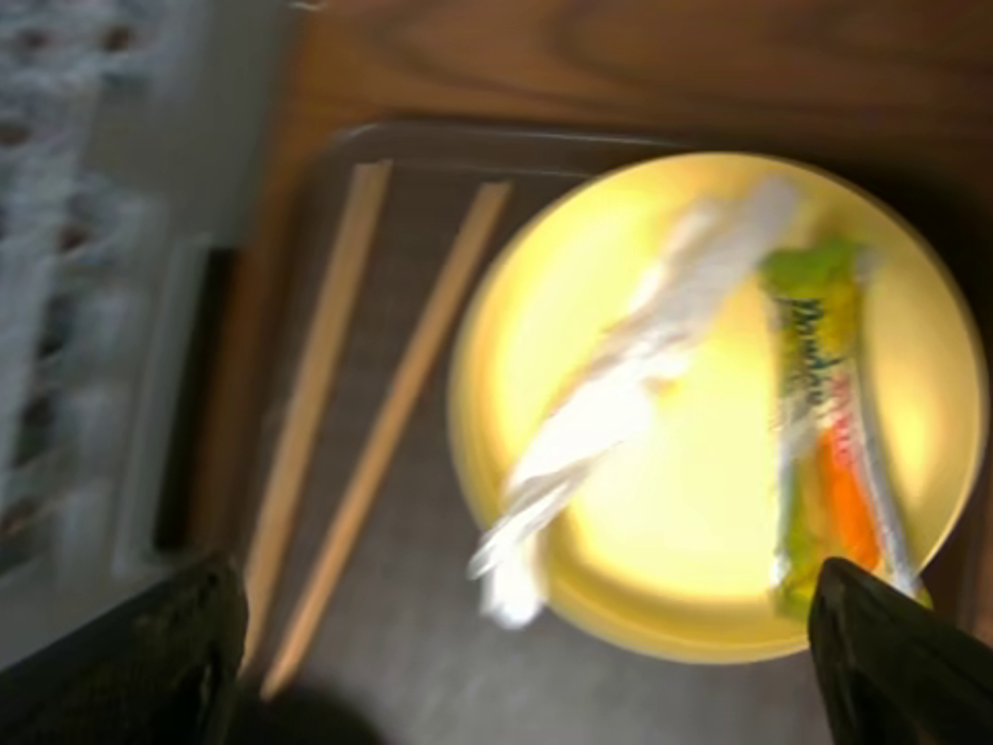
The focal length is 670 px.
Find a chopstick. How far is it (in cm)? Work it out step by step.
Position in the image: (487, 207)
Endpoints: (268, 698), (496, 183)
Apparent size = √((496 − 268)² + (698 − 183)²) = 563 px
Actual size ≈ 25.7 cm
Distance = focal length × actual size / apparent size = 670 × 25.7 / 563 = 30.6 cm
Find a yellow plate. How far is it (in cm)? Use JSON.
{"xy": [660, 539], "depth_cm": 26.7}
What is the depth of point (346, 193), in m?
0.328
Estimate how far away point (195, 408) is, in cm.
31.3
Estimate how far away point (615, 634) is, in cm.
25.0
